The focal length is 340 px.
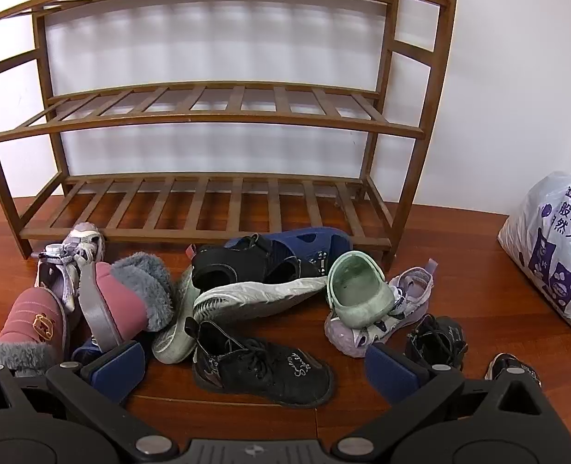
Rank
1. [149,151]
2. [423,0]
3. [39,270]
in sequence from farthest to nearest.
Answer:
1. [149,151]
2. [39,270]
3. [423,0]

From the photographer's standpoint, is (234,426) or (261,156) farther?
(261,156)

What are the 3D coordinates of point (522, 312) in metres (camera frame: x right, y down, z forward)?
(0.447, 0.138, 0.514)

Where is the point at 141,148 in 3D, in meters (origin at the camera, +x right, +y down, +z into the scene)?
(-0.298, -0.180, 0.658)

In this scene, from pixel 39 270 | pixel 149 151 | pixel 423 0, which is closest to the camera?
pixel 423 0

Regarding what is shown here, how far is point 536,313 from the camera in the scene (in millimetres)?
515

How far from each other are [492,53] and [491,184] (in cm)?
33.0

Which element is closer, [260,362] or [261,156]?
[260,362]

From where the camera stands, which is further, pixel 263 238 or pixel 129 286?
pixel 263 238

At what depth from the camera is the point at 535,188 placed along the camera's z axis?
0.577 metres

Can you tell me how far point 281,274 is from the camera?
0.436 meters

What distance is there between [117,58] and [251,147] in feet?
1.081

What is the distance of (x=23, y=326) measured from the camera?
11.64 inches

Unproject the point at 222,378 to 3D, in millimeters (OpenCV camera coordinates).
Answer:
(-64, 152, 328)

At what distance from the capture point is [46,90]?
0.531 m

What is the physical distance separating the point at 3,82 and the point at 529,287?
121.2 centimetres

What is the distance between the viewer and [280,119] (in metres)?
0.421

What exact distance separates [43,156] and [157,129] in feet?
0.980

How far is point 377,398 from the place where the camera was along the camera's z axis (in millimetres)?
378

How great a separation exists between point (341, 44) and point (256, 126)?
235 millimetres

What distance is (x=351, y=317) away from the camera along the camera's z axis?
37.6 centimetres

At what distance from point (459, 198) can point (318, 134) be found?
0.395 meters

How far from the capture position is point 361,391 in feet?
1.265
